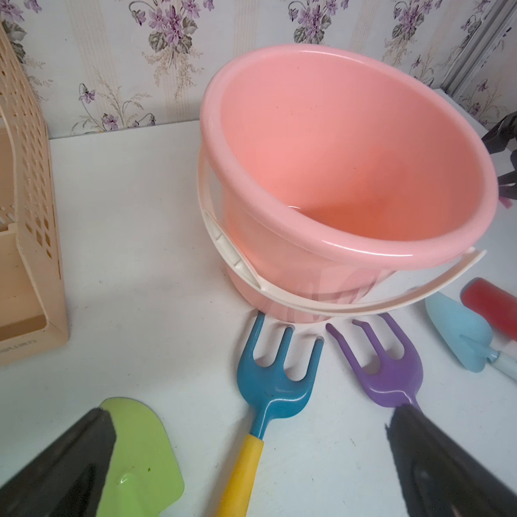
**Which is horizontally closer to the image's right edge, the shovel @ (463, 327) or the blue fork @ (277, 395)?
(a) the shovel
(b) the blue fork**
a

**Which half of the photo should I crop off to remove the part of the bucket @ (351, 166), left or right?
(a) left
(b) right**
b

**If I drag the blue fork @ (277, 395) straight toward the shovel @ (463, 327), which way does it move in the image, right or left?
(a) right
(b) left**
a

